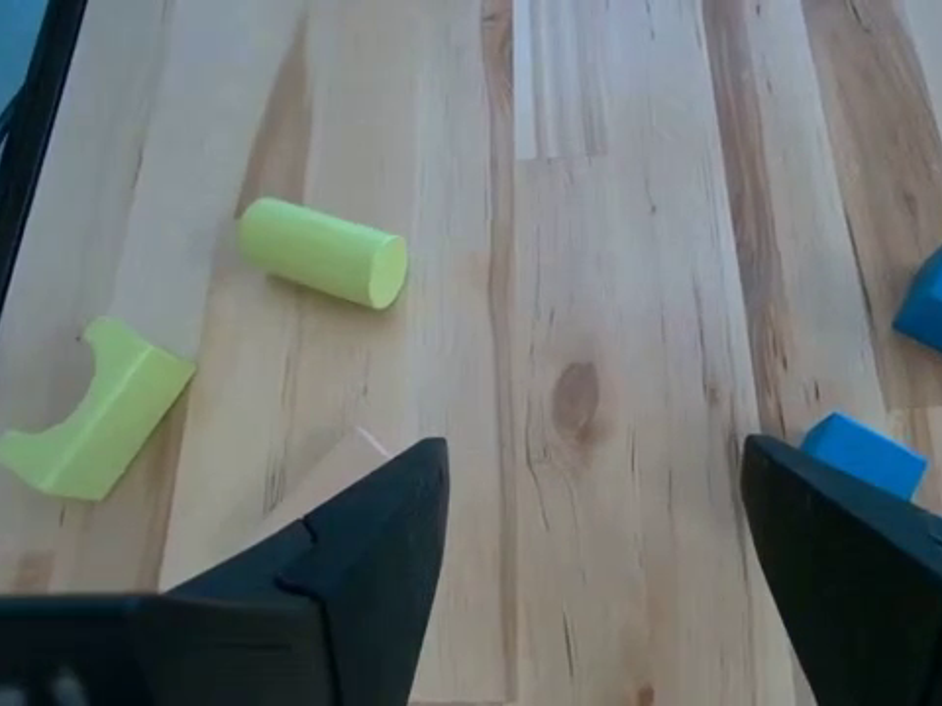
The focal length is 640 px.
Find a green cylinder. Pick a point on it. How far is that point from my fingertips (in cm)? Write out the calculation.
Where the fingertips would meet: at (604, 463), depth ~ 10.9 cm
Green cylinder: at (324, 252), depth ~ 24.0 cm
Forward = object depth - fingertip depth = 24.0 - 10.9 = 13.1 cm
Right of the fingertips ~ -9.3 cm
Down from the fingertips ~ -5.8 cm
Straight-line distance = sqrt(forward**2 + right**2 + down**2) = sqrt(13.1**2 + (-9.3)**2 + (-5.8)**2) = 17.1 cm
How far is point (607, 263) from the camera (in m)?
0.26
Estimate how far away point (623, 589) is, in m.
0.21
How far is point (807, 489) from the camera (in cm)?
8.3
